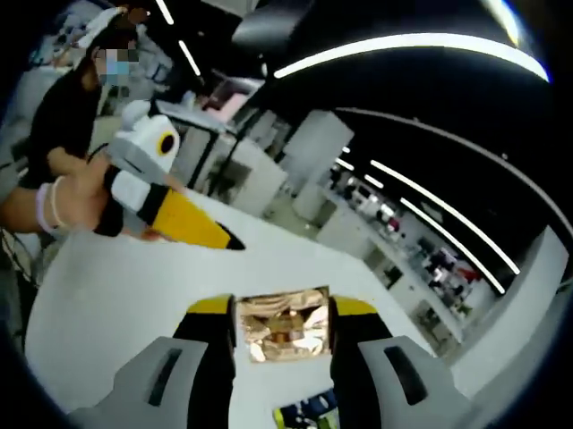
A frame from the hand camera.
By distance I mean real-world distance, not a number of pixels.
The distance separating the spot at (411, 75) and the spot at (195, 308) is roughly 3.0 m.
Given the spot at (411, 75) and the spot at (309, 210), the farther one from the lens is the spot at (309, 210).
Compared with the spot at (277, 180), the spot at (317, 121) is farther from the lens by 1.8 m.
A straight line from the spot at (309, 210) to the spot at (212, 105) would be 3.3 m long.
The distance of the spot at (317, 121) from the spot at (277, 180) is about 2.7 m.
